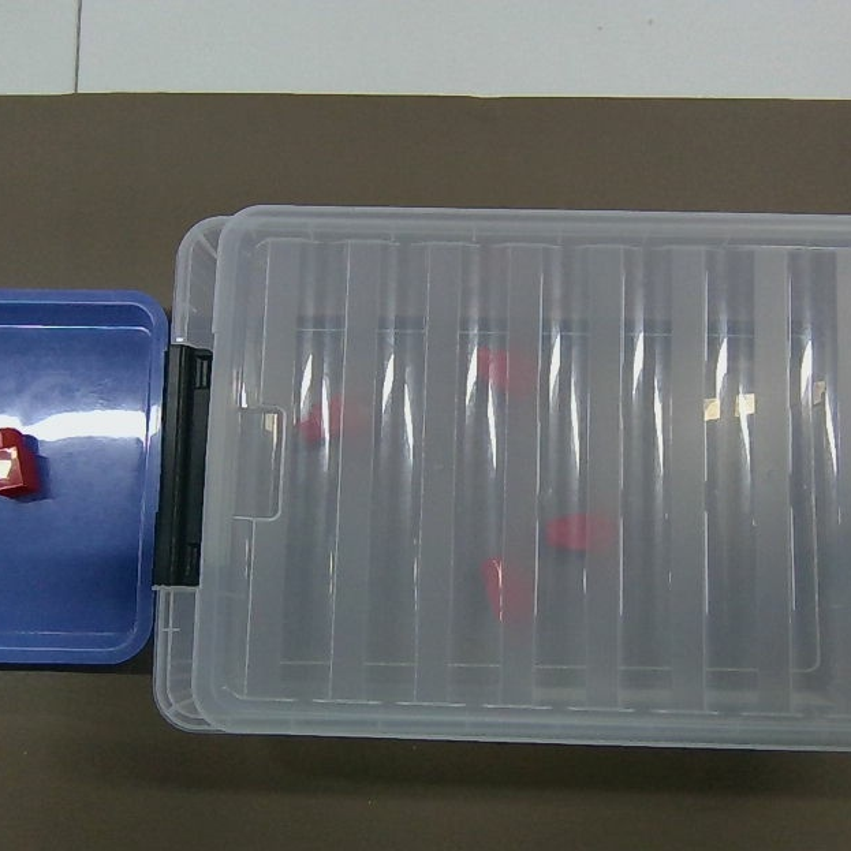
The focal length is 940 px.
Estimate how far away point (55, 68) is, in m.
0.906
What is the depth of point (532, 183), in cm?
88.8
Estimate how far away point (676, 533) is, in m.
0.678
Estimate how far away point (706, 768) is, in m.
0.832
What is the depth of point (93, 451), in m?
0.853
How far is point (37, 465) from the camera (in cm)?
84.6
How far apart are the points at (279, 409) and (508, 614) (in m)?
0.226
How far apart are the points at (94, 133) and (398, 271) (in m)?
0.395
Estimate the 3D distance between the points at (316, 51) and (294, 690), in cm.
62.1
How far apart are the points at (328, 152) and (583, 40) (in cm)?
27.3
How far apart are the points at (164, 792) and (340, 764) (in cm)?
15.8
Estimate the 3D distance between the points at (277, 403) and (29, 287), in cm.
34.7
